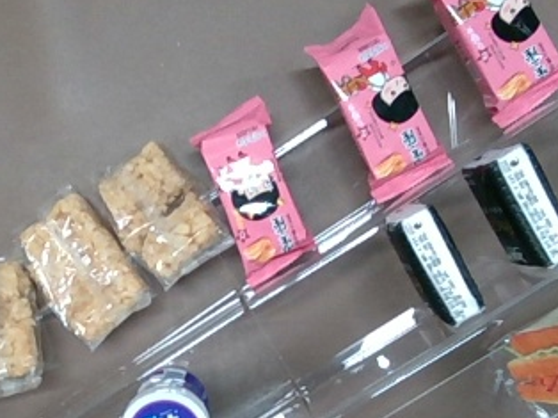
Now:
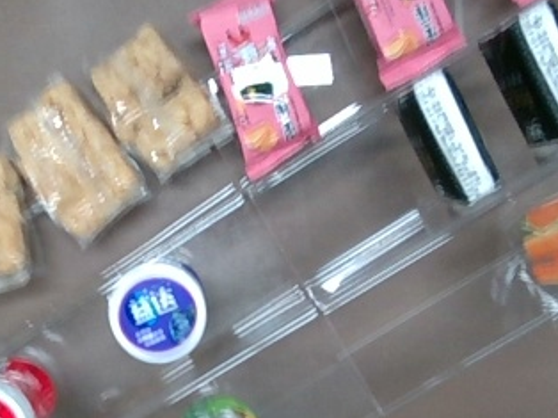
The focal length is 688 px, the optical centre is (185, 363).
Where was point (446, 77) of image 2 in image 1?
[431, 211]
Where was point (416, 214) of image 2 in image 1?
[409, 314]
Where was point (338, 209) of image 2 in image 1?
[334, 307]
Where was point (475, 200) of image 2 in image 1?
[461, 321]
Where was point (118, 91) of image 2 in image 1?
[124, 204]
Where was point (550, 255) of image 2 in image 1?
[531, 377]
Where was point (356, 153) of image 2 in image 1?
[350, 256]
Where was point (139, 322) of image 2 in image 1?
out of view
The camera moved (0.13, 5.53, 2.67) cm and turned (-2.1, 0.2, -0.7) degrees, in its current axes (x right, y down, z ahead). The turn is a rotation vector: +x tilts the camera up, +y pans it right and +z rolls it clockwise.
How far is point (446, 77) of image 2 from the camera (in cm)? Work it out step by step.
Same point in image 1: (431, 211)
Lens distortion: small
Without the rotation = (431, 211) rotated by (2.1, -0.2, 0.7) degrees = (432, 188)
Shift in y = 188 - 77 = 111 px
Pixels from centre = 188 - 363 = -175 px
Depth = (focal length * move down - pixels from centre * move ahead) / shift = (688 * 5.53 - (-175) * 2.67) / 111 = (3804.64 - (-467.25)) / 111 = 4271.89 / 111 = 38.5 cm
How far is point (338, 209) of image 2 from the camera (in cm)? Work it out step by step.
Same point in image 1: (334, 307)
Lens distortion: small
Without the rotation = (334, 307) rotated by (2.1, -0.2, 0.7) degrees = (333, 283)
Shift in y = 283 - 209 = 74 px
Pixels from centre = 283 - 363 = -80 px
Depth = (focal length * move down - pixels from centre * move ahead) / shift = (688 * 5.53 - (-80) * 2.67) / 74 = (3804.64 - (-213.6)) / 74 = 4018.24 / 74 = 54.3 cm
